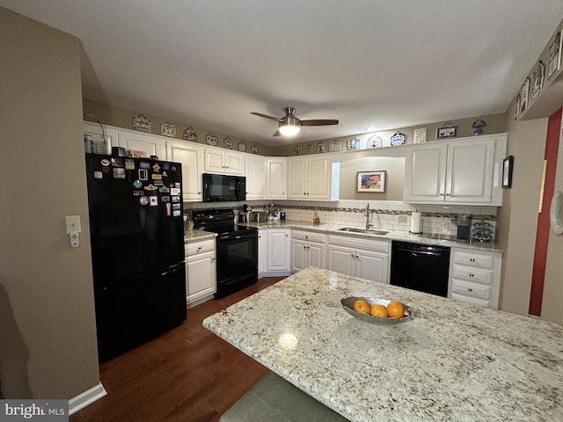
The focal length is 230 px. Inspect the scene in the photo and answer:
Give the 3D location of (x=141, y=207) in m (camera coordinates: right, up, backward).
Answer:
(-1.28, 0.04, -2.09)

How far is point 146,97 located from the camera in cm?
239

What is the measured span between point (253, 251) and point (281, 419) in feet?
9.16

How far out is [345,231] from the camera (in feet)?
11.0

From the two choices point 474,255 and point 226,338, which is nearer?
point 226,338

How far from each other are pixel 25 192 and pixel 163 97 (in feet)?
5.04

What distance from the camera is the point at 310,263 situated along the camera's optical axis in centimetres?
371

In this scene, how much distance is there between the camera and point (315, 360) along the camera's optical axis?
821 millimetres

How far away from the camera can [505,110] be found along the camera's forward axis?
2615 mm

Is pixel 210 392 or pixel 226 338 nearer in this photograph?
pixel 226 338

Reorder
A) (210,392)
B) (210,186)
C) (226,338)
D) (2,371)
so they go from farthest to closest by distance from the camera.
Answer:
(210,186)
(210,392)
(2,371)
(226,338)

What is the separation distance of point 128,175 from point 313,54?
1.78m

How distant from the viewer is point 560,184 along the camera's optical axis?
1.46 metres

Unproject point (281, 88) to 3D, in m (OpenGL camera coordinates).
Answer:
(0.00, 1.14, -2.13)

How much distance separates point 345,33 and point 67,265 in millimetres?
2293

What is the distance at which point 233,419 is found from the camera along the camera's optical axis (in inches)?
34.3

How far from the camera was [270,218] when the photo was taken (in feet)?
14.5

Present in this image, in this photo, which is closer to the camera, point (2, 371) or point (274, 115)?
point (2, 371)

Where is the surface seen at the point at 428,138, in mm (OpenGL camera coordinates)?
(2026, 998, -3148)

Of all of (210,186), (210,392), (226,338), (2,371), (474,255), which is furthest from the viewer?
(210,186)

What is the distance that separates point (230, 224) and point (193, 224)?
0.74 meters

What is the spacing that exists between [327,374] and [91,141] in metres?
2.63

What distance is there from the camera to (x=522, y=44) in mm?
1462
